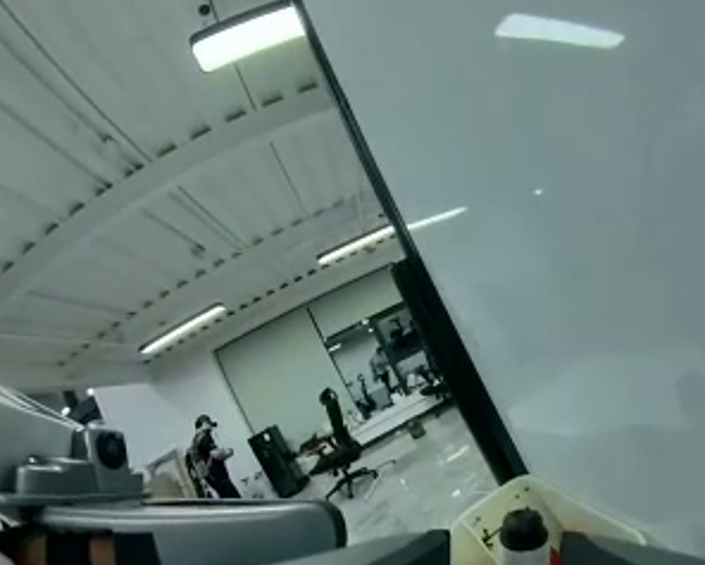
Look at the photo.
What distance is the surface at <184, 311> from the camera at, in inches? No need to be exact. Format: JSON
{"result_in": 172}
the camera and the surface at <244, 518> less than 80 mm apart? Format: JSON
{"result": false}
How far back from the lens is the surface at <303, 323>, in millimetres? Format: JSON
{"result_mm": 4789}
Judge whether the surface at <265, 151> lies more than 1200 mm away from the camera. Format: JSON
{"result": true}
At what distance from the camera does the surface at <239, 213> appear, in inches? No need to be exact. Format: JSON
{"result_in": 139}
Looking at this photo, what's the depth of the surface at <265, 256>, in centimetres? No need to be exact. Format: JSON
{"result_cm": 421}
